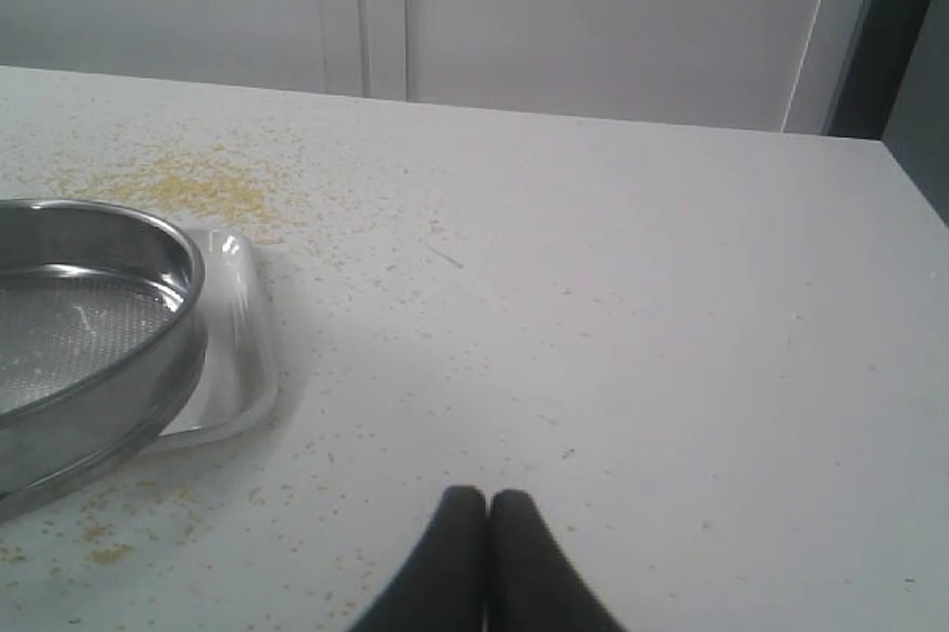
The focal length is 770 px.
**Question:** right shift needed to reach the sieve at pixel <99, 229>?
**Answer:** Nope.

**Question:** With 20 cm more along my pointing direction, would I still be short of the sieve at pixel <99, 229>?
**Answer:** Yep.

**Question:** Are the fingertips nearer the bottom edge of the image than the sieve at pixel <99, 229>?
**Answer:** Yep.

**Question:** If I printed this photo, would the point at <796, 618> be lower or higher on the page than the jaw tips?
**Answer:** Lower.

